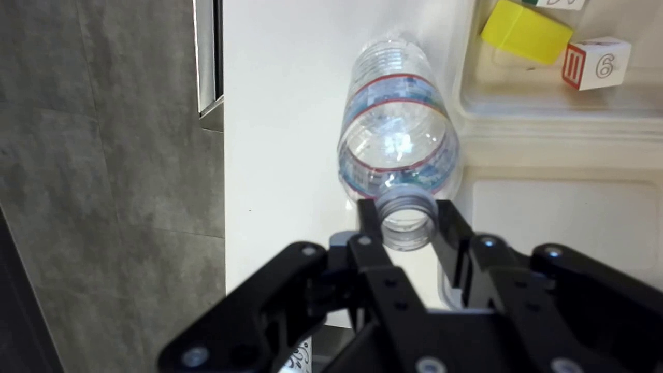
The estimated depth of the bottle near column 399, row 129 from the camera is 0.2 metres.
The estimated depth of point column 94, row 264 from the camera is 1.7 metres.
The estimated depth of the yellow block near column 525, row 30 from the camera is 0.3 metres.
